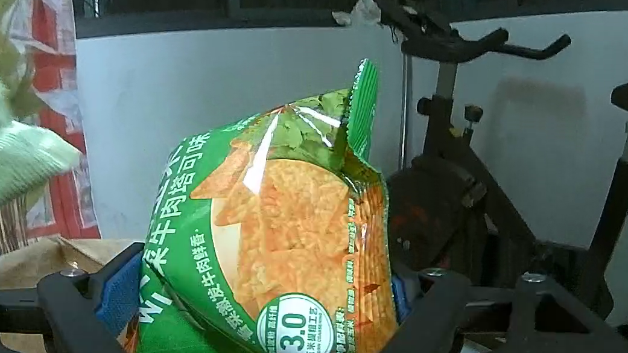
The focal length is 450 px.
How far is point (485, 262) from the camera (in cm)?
110.9
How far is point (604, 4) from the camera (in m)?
0.902
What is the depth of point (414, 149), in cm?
157.8
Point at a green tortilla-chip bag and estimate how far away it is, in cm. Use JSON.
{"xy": [268, 265], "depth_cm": 9.7}
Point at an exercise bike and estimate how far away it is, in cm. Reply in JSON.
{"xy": [452, 216], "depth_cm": 112.0}
